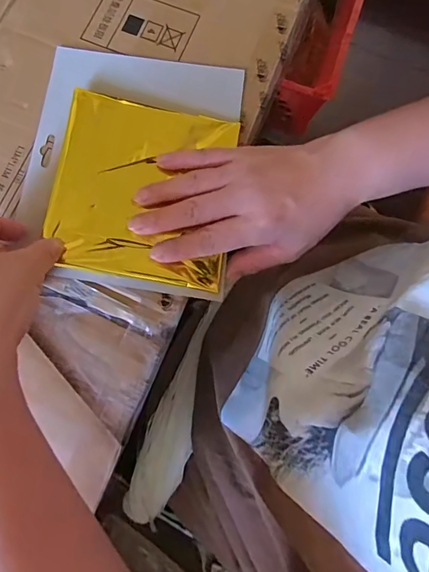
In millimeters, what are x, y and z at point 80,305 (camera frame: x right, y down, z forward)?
(-100, 11, 309)

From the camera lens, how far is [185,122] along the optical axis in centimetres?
31.9

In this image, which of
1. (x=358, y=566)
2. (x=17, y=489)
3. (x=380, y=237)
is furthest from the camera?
(x=380, y=237)

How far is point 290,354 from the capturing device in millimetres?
323

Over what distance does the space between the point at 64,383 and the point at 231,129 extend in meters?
0.228

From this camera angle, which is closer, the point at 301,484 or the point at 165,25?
the point at 301,484

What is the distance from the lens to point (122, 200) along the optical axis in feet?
1.027

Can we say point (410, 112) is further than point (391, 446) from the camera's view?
Yes

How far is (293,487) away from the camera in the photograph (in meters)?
0.264

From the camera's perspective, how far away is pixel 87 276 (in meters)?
0.307

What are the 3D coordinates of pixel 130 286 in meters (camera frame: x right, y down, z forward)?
(-0.063, -0.003, 0.312)

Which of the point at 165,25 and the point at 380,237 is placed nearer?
the point at 165,25

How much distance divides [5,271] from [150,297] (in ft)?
0.381

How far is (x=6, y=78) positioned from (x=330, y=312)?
32.3cm

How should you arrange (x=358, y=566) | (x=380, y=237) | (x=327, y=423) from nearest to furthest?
1. (x=358, y=566)
2. (x=327, y=423)
3. (x=380, y=237)

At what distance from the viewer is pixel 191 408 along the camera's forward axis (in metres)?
0.449

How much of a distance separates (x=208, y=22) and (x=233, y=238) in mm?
205

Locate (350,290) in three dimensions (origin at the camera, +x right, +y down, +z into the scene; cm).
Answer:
(10.2, -0.3, 36.2)

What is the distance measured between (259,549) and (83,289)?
24.3 cm

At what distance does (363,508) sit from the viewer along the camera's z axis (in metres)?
0.218

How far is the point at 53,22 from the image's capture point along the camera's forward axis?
0.308 meters

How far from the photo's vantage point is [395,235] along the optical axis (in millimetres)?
492

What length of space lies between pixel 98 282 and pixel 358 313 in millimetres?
187
